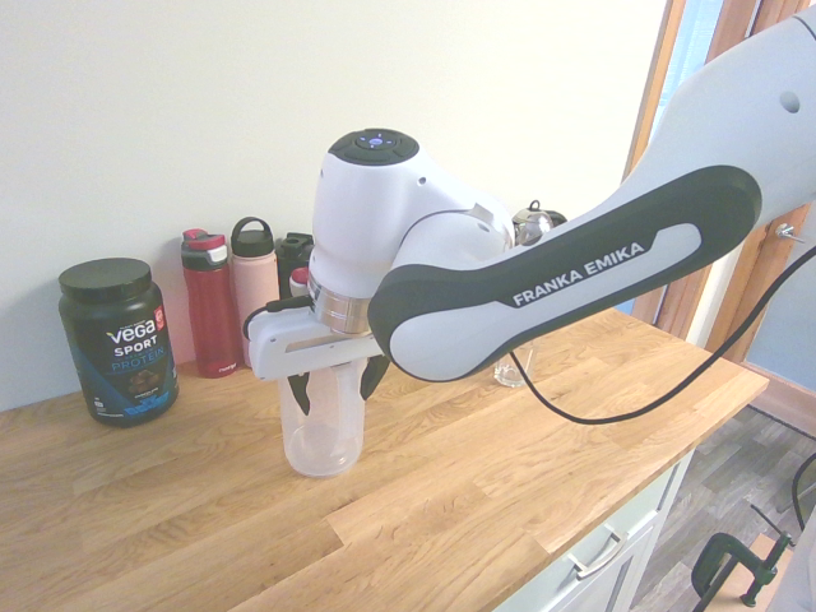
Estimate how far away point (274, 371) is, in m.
0.505
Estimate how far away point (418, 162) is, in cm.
38.3
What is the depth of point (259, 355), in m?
0.480
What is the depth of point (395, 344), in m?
0.348
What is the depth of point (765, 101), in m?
0.274
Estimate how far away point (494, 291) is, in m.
0.317
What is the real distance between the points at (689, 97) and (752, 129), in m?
0.047
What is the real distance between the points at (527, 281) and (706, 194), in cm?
10.7
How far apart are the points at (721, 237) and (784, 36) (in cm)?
11.8
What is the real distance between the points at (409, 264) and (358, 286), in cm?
9.2
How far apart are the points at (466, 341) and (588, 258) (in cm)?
9.4
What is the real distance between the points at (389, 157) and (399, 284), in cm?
10.3
